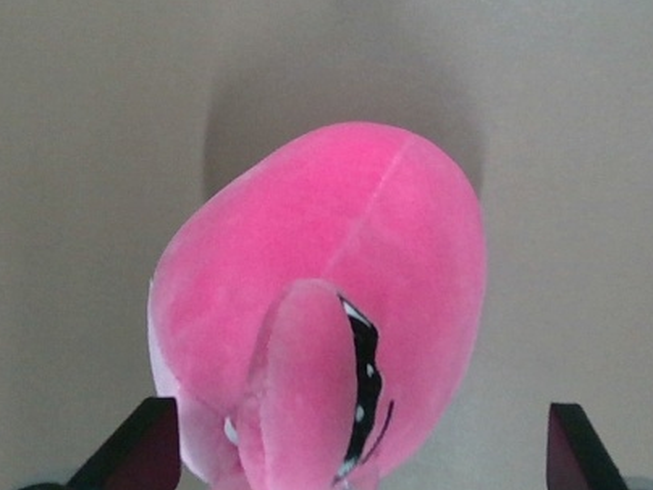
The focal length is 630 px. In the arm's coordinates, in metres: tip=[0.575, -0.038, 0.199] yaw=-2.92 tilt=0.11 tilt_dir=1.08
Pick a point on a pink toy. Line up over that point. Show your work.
Pink toy: at (314, 303)
Where the gripper would land: (367, 430)
Offset right in the image ≈ -0.014 m
Offset up in the image ≈ 0.035 m
Image right, in the arm's axes = (cos(yaw), sin(yaw)) = (cos(-2.92), sin(-2.92)) = (-0.976, -0.220)
Image up, in the arm's axes = (-sin(yaw), cos(yaw)) = (0.220, -0.976)
Move = offset right · image right + offset up · image up = -0.014 · (-0.976, -0.220) + 0.035 · (0.220, -0.976) = (0.021, -0.031) m
Target = tip + move = (0.575, -0.038) + (0.021, -0.031) = (0.596, -0.069) m
Distance to move = √(0.021² + (-0.031)²) = 0.037 m
Lined up before the move (within 0.02 m)? 0.037 ≥ 0.02, so no
